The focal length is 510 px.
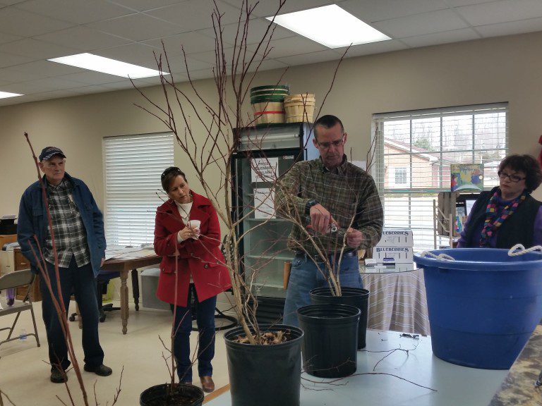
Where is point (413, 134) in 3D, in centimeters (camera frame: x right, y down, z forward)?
(135, -65, 489)

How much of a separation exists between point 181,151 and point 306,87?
1832 mm

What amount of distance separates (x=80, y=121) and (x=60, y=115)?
35cm

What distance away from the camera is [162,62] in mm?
4677

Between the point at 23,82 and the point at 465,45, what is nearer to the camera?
the point at 465,45

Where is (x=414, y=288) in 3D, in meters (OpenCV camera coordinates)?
(0.91, 0.54, 3.25)

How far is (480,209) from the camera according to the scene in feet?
9.34

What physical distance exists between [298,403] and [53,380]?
9.62 ft

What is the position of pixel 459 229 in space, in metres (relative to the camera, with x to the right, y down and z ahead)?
(1.49, 0.21, 4.08)

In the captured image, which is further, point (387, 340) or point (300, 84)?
point (300, 84)

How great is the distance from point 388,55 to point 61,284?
3508 mm

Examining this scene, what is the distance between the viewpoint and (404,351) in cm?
152

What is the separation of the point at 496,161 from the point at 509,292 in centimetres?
360

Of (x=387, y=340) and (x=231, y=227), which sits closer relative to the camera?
(x=231, y=227)

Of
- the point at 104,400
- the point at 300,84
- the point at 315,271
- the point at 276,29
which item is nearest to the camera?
the point at 315,271

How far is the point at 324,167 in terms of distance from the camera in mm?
2202

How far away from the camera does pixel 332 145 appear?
2096 mm

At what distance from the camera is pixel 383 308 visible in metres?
3.23

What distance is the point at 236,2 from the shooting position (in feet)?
11.0

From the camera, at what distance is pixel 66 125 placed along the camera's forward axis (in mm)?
6734

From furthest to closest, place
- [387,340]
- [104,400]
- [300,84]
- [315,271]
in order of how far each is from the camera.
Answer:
[300,84], [104,400], [315,271], [387,340]

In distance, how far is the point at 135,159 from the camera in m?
6.42

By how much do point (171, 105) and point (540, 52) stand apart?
145 inches
